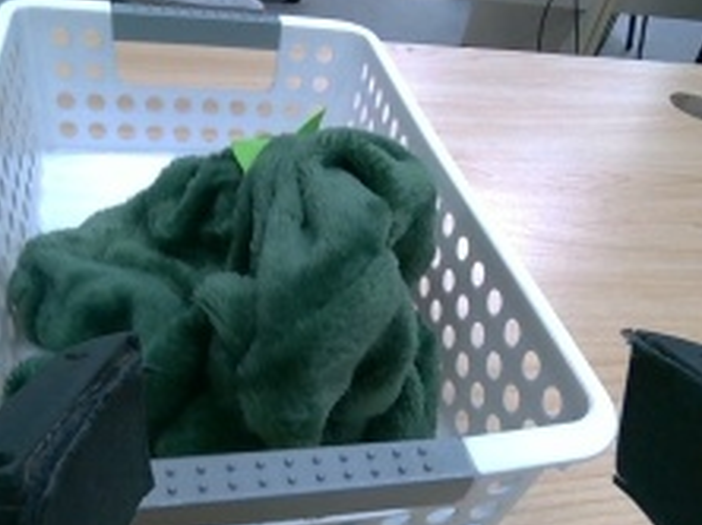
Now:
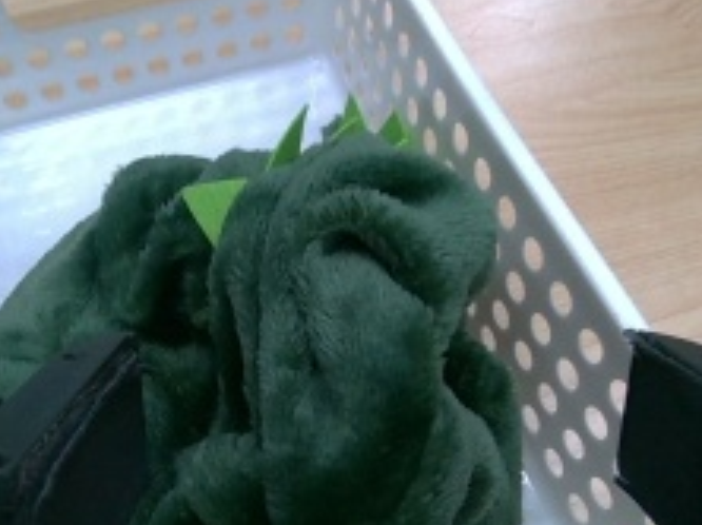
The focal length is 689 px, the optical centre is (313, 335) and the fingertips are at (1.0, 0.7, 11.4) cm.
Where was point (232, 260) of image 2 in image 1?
[259, 173]
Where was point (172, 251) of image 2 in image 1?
[215, 177]
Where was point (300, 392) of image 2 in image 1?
[292, 229]
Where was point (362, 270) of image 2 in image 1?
[346, 176]
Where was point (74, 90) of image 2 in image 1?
[142, 134]
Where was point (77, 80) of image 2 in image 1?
[147, 127]
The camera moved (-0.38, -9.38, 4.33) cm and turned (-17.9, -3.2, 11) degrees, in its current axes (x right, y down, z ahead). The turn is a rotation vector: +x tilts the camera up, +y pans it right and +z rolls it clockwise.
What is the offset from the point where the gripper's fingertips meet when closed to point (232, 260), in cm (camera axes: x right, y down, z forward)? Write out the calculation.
In image 1: (259, 173)
Lens distortion: small
Corrected for the turn = (259, 173) rotated by (17.9, 3.2, -11) degrees = (237, -66)
Parallax in y = -66 - 260 = -326 px
Pixels from centre = -66 - 335 = -401 px
Depth = (focal length * move down - pixels from centre * move ahead) / parallax = (689 * (-9.38) - (-401) * 4.33) / (-326) = (-6462.82 - (-1736.33)) / (-326) = -4726.49 / (-326) = 14.5 cm
Right of the camera = (x - centre x) * depth / focal length = (232 - 313) * 14.5 / 689 = -1.7 cm
Down from the camera = (y - centre y) * depth / focal length = (260 - 335) * 14.5 / 689 = -1.6 cm
From the fingertips = (right, down, depth) - fingertips = (-1.7, -1.6, 14.5) - (1.0, 0.7, 11.4) = (-2.7, -2.3, 3.1) cm
Between the fingers? no
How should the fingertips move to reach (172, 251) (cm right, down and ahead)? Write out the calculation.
In image 1: (215, 177)
Lens distortion: small
Corrected for the turn = (215, 177) rotated by (17.9, 3.2, -11) degrees = (190, -50)
Parallax in y = -50 - 251 = -301 px
Pixels from centre = -50 - 335 = -385 px
Depth = (focal length * move down - pixels from centre * move ahead) / parallax = (689 * (-9.38) - (-385) * 4.33) / (-301) = (-6462.82 - (-1667.05)) / (-301) = -4795.77 / (-301) = 15.9 cm
Right of the camera = (x - centre x) * depth / focal length = (172 - 313) * 15.9 / 689 = -3.3 cm
Down from the camera = (y - centre y) * depth / focal length = (251 - 335) * 15.9 / 689 = -1.9 cm
From the fingertips = (right, down, depth) - fingertips = (-3.3, -1.9, 15.9) - (1.0, 0.7, 11.4) = (-4.3, -2.6, 4.5) cm
Between the fingers? no
